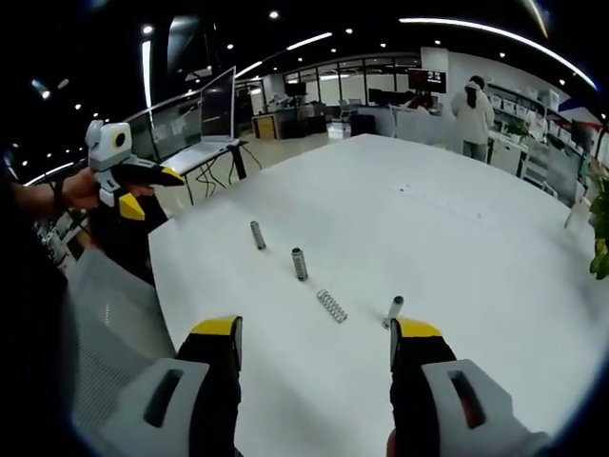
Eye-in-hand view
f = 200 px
**Question:** Find the distance between the loose spring at (331,304) and the camera. Report lengths in cm. Just the number.
**Answer:** 25.8

**Question:** What's farther from the viewpoint: the spot at (352,180) or the spot at (159,136)?
**Answer:** spot at (159,136)

**Question:** The spot at (317,320) further away than the spot at (225,238)? Yes or no?
**Answer:** No.

**Question:** Does the spot at (395,250) appear closer to the camera than the spot at (160,141) in this picture? Yes or no?
**Answer:** Yes.

**Question:** distance from camera to the spot at (373,318)? Report lengths in cm. Just the number.
**Answer:** 23.3

**Question:** The loose spring at (331,304) to the spot at (225,238), how far? Report lengths in cm. Just the number.
**Answer:** 27.1

